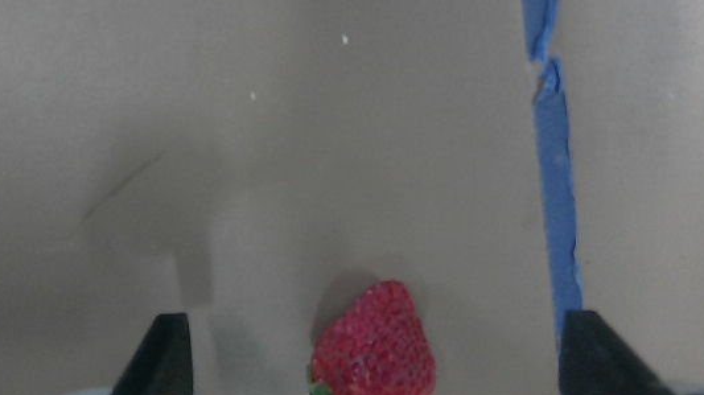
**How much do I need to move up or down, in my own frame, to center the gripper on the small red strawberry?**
0.5 centimetres down.

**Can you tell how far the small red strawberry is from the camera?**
15.1 centimetres.

